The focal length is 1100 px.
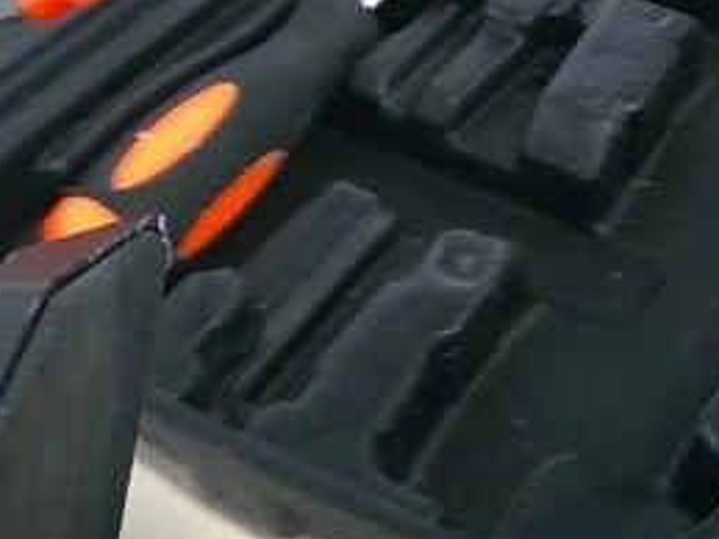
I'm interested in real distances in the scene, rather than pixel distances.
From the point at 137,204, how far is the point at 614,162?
0.085m

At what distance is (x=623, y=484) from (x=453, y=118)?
3.20 inches

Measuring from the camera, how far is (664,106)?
21.3 centimetres

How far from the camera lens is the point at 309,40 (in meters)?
0.216

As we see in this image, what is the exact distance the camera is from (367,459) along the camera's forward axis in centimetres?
15.3

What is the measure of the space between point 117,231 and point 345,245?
0.325ft

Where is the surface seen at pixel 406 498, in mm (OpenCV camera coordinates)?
(6, 30, 148)

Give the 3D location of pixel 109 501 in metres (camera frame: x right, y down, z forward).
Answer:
(-0.019, 0.018, 0.090)

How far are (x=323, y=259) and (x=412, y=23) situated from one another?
63 millimetres

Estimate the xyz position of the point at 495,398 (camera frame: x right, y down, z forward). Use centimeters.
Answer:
(2.2, 2.1, 18.2)

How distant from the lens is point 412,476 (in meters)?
0.166

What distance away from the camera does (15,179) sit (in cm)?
19.4

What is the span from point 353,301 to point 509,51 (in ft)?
0.217

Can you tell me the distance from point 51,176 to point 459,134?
75 mm

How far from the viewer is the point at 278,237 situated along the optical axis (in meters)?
0.195

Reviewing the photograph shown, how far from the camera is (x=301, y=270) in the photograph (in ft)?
0.622

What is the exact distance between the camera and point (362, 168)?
0.219 metres

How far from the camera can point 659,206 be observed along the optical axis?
0.693 feet
